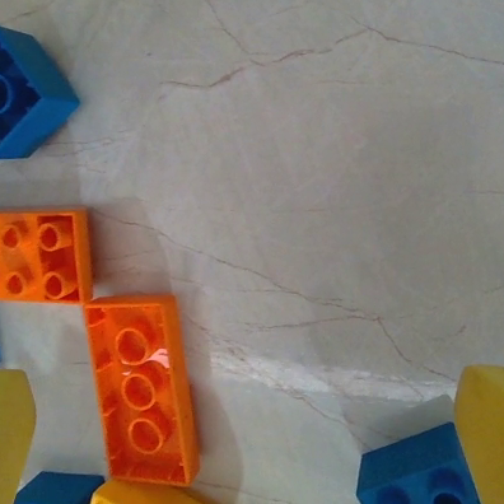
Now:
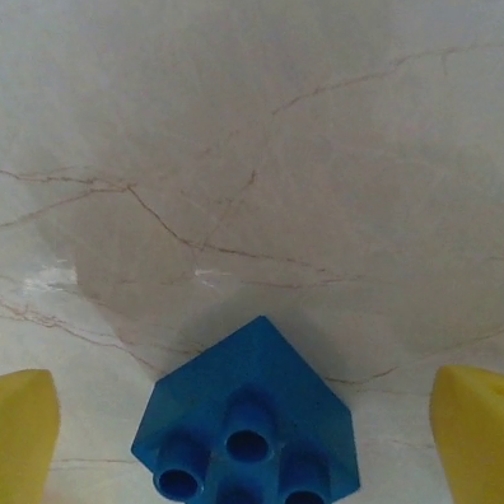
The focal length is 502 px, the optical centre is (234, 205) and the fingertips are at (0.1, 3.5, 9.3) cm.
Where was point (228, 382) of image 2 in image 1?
[430, 462]
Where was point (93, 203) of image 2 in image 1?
[351, 323]
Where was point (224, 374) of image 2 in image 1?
[426, 457]
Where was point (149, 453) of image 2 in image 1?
[370, 499]
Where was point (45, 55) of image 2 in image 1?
[346, 233]
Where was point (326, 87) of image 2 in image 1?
out of view
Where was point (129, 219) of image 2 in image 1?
[373, 339]
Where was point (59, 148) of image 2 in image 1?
[339, 286]
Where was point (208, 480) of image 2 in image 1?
out of view
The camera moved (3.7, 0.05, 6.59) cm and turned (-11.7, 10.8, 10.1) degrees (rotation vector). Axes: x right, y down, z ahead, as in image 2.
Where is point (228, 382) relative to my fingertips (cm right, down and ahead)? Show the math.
Match in image 1: (430, 462)
Lens distortion: small
Corrected for the turn = (430, 462) rotated by (11.7, -10.8, -10.1) degrees = (346, 308)
Disparity in x = 346 - 228 = 118 px
Pixels from centre = 346 - 234 = 112 px
Depth = (focal length * move right - pixels from centre * move ahead) / disparity = (502 * 3.7 - 112 * 6.59) / 118 = (1857.4 - 738.08) / 118 = 1119.32 / 118 = 9.5 cm
Right of the camera = (x - centre x) * depth / focal length = (228 - 234) * 9.5 / 502 = -0.1 cm
Down from the camera = (y - centre y) * depth / focal length = (382 - 205) * 9.5 / 502 = 3.3 cm
Offset = (right, down, depth) - fingertips = (-0.1, 3.3, 9.5) - (0.1, 3.5, 9.3) = (-0.2, -0.2, 0.2) cm
Between the fingers? yes
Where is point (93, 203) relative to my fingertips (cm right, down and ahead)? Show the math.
Match in image 1: (351, 323)
Lens distortion: small
Corrected for the turn = (351, 323) rotated by (11.7, -10.8, -10.1) degrees = (262, 204)
Disparity in x = 262 - 93 = 169 px
Pixels from centre = 262 - 234 = 28 px
Depth = (focal length * move right - pixels from centre * move ahead) / disparity = (502 * 3.7 - 28 * 6.59) / 169 = (1857.4 - 184.52) / 169 = 1672.88 / 169 = 9.9 cm
Right of the camera = (x - centre x) * depth / focal length = (93 - 234) * 9.9 / 502 = -2.8 cm
Down from the camera = (y - centre y) * depth / focal length = (203 - 205) * 9.9 / 502 = 0.0 cm
Offset = (right, down, depth) - fingertips = (-2.8, 0.0, 9.9) - (0.1, 3.5, 9.3) = (-2.9, -3.5, 0.6) cm
Between the fingers? no
